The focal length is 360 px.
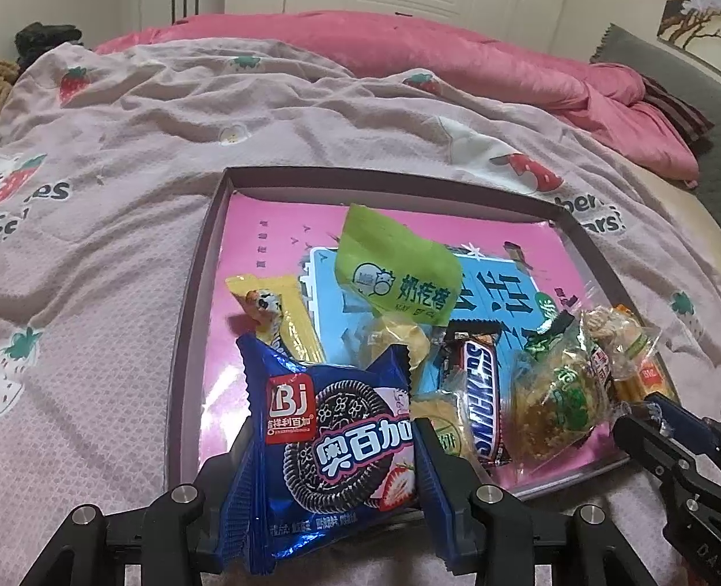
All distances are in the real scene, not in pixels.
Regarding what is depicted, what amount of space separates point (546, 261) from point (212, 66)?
1.583ft

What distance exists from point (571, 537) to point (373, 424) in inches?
2.57

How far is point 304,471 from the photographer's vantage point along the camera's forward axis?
0.284 ft

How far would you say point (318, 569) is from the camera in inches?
4.34

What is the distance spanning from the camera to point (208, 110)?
326 millimetres

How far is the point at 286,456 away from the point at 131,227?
0.203 meters

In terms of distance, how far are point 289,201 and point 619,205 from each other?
17.02 inches

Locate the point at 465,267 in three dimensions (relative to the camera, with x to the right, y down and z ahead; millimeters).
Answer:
(75, -19, 244)

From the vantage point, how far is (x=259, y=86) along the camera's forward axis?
0.371 metres

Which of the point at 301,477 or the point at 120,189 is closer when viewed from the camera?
the point at 301,477

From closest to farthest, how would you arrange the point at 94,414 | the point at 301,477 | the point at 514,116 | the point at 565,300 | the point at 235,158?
the point at 301,477, the point at 94,414, the point at 565,300, the point at 235,158, the point at 514,116

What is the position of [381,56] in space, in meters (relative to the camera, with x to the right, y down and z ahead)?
(0.043, -0.421, 0.528)

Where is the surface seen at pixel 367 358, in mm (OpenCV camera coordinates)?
(3, 28, 148)

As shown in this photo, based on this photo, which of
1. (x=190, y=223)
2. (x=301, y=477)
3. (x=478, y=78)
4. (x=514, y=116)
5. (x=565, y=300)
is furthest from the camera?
(x=478, y=78)

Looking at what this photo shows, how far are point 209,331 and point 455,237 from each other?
0.625ft

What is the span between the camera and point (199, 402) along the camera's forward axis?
0.144 m

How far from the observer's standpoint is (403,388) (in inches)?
4.51

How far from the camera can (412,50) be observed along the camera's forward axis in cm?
55.0

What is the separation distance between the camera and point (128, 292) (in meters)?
0.175

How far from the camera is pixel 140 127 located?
28.3cm

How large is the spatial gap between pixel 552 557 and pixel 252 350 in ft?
0.327

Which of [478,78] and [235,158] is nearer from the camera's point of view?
[235,158]

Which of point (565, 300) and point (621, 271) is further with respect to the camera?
point (621, 271)
